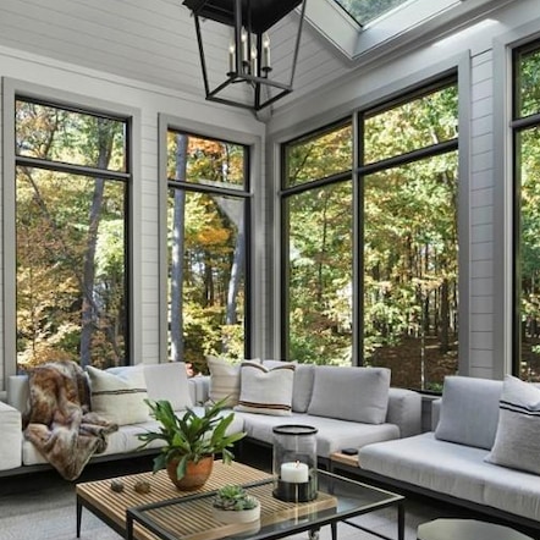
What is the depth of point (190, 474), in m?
2.895
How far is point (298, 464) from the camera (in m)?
2.730
